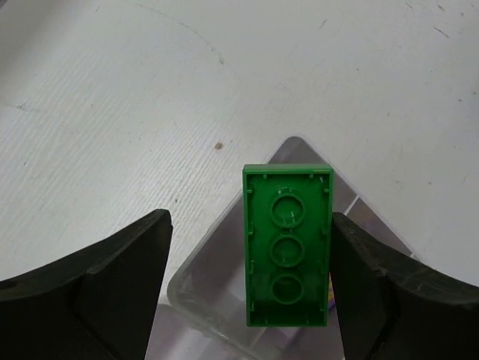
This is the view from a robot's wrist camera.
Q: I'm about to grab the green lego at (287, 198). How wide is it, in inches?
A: 1.2 inches
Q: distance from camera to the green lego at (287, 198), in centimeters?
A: 13.4 centimeters
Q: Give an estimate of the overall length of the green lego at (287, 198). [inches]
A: 2.4 inches
